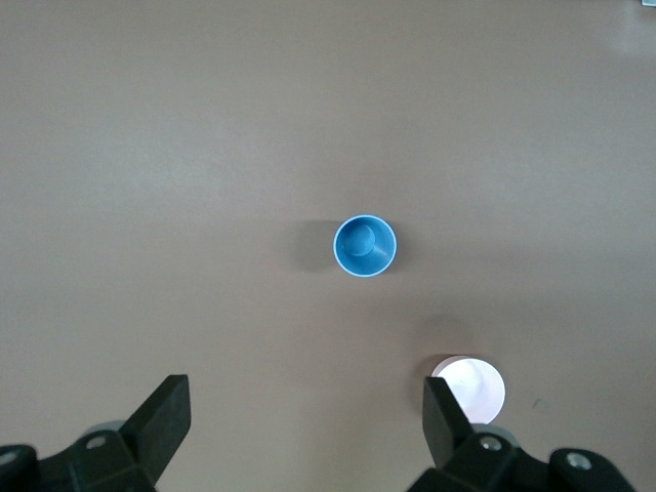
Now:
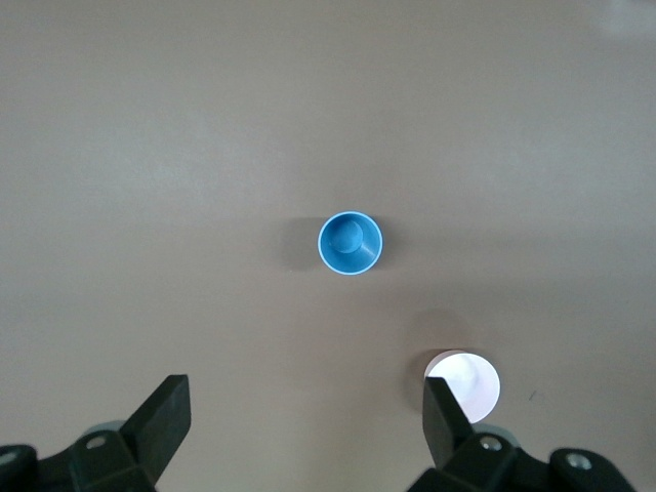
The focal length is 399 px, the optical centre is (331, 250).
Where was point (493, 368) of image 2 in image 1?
[499, 374]
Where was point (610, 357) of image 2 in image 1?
[613, 367]
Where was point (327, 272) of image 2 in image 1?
[340, 273]
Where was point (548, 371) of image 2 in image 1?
[553, 379]
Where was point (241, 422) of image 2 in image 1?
[248, 420]
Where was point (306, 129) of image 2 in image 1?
[324, 134]
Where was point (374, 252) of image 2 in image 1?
[388, 256]
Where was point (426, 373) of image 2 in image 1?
[431, 376]
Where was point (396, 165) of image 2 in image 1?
[410, 172]
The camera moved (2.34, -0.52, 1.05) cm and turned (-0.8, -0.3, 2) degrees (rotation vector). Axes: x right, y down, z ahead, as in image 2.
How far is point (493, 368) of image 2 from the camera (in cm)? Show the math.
In image 1: (499, 374)
Lens distortion: small
Corrected for the turn = (499, 374) rotated by (0.8, 0.3, -2) degrees = (505, 362)
Shift in x = 505 - 493 = 12 px
Pixels from centre = 505 - 331 = 174 px
Depth = (focal length * move right - pixels from centre * move ahead) / shift = (399 * 2.34 - 174 * 1.05) / 12 = (933.66 - 182.7) / 12 = 750.96 / 12 = 62.6 cm
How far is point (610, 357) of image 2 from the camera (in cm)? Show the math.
In image 1: (613, 367)
Lens distortion: small
Corrected for the turn = (613, 367) rotated by (0.8, 0.3, -2) degrees = (619, 351)
Shift in x = 619 - 610 = 9 px, too small to triangulate
Estimated depth ≈ 65.8 cm
